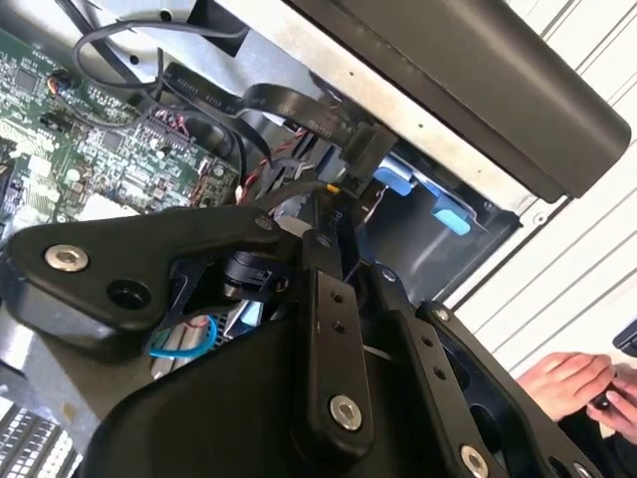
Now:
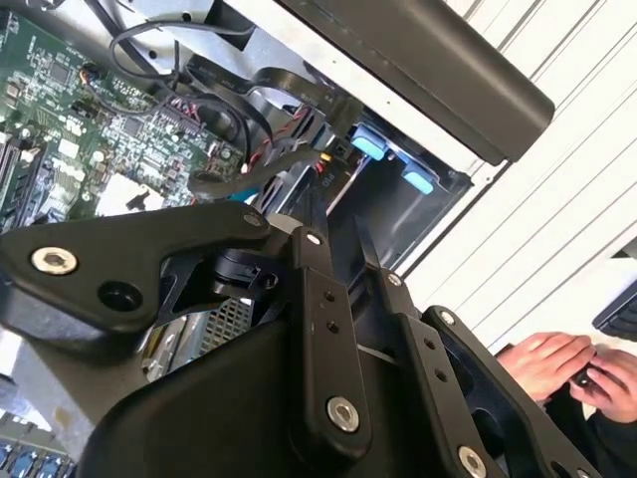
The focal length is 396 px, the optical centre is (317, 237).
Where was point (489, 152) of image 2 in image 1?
[544, 187]
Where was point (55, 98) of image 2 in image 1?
[22, 109]
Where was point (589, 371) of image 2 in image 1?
[609, 394]
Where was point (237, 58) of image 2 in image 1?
[228, 65]
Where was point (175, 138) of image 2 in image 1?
[161, 155]
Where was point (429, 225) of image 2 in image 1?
[462, 270]
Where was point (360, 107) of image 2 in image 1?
[390, 138]
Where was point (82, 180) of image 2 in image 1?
[56, 201]
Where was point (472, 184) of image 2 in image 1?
[520, 225]
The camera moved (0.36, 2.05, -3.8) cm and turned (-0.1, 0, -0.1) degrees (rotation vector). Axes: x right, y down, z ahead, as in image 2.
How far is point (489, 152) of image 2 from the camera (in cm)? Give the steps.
In image 1: (544, 187)
Lens distortion: small
With the camera's turn undone = (544, 187) rotated by (0.1, 0, 0.1) degrees = (544, 187)
Parallax in x = 544 − 489 = 55 px
Pixels from centre = 544 − 317 = 227 px
Depth = (focal length × move right − pixels from centre × move ahead) ÷ parallax = (396 × 0.36 − 227 × (-3.8)) ÷ 55 = (142.56 − (-862.6)) ÷ 55 = 1005.16 ÷ 55 = 18.3 cm
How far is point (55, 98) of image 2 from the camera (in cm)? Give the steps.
In image 1: (22, 109)
Lens distortion: small
With the camera's turn undone = (22, 109) rotated by (0.1, 0, 0.1) degrees = (22, 108)
Parallax in x = 22 − 55 = -33 px
Pixels from centre = 22 − 317 = -295 px
Depth = (focal length × move right − pixels from centre × move ahead) ÷ parallax = (396 × 0.36 − (-295) × (-3.8)) ÷ (-33) = (142.56 − 1121) ÷ (-33) = -978.44 ÷ (-33) = 29.6 cm
